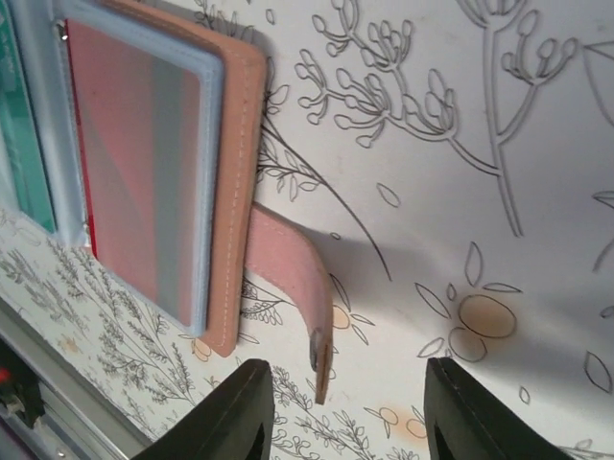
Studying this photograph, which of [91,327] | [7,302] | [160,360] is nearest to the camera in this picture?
[160,360]

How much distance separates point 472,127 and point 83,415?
0.313m

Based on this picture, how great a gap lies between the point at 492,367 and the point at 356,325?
37 millimetres

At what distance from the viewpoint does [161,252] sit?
137 mm

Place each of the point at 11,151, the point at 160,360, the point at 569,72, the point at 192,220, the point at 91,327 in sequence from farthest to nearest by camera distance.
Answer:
1. the point at 91,327
2. the point at 160,360
3. the point at 11,151
4. the point at 192,220
5. the point at 569,72

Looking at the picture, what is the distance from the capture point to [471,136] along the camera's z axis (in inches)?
3.02

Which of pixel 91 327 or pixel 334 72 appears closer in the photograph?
pixel 334 72

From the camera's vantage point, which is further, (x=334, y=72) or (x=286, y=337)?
(x=286, y=337)

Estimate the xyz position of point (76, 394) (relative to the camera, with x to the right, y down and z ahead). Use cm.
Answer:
(-15.3, 11.0, 28.7)

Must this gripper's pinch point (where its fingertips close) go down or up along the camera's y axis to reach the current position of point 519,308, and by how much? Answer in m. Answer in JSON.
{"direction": "up", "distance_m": 0.018}

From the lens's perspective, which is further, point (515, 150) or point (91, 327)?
point (91, 327)

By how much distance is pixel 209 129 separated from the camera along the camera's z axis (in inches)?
4.13

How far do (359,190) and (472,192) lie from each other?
2.6 cm

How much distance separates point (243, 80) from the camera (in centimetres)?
9.7

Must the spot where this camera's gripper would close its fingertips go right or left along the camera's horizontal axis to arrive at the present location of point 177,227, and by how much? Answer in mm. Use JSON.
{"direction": "left", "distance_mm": 49}

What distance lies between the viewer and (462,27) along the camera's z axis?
0.071 meters

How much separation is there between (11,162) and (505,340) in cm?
18.0

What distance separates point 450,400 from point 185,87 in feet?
0.303

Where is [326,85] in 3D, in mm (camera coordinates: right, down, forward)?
(5, -32, 91)

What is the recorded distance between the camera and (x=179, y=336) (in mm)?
175

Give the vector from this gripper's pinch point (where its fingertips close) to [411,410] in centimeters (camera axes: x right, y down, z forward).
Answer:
(1.9, 1.7, 2.0)

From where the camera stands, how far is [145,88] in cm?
11.2

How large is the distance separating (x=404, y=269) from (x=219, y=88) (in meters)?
0.062

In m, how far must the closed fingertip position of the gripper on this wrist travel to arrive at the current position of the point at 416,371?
0.022

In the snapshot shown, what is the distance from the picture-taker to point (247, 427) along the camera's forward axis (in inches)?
3.16

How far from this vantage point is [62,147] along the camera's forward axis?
0.477 ft

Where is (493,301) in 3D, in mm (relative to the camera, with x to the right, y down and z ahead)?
(41, 16, 87)
